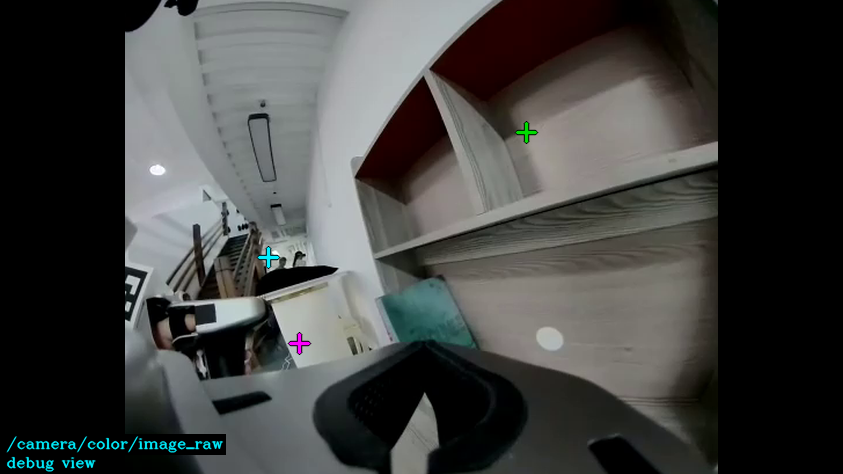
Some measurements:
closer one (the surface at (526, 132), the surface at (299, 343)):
The surface at (526, 132)
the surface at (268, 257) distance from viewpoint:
134.2 in
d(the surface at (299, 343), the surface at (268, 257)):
165.4 in
